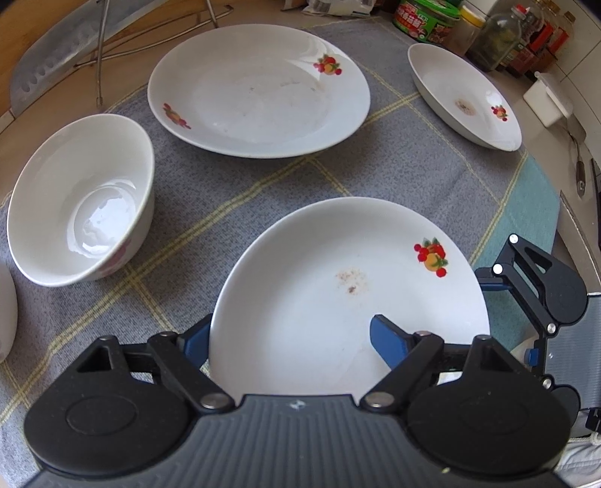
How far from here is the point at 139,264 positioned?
0.505 feet

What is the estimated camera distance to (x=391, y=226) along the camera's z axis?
0.515 feet

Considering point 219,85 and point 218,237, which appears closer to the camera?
point 218,237

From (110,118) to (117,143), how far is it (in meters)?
0.02

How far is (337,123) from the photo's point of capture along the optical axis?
194 millimetres

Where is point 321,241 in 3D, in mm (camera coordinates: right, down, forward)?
(13, -5, 152)

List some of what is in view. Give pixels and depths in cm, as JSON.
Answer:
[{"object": "grey checked cloth", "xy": [394, 161], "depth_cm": 21.6}, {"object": "white bowl", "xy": [78, 198], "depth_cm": 14.9}, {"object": "white plate", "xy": [338, 282], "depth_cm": 15.6}]

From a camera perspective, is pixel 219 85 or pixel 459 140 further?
pixel 459 140

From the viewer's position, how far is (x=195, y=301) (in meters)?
0.15

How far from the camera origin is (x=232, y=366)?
0.397 feet

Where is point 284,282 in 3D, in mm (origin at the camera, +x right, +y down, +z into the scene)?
(-6, 17, 146)

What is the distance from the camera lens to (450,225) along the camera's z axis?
20.8 centimetres

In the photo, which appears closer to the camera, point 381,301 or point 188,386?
point 188,386

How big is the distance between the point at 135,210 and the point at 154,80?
104 millimetres

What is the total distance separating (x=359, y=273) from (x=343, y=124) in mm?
110

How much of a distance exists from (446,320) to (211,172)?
18.3cm

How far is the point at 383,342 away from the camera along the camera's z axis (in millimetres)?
124

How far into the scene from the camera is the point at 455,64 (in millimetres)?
278
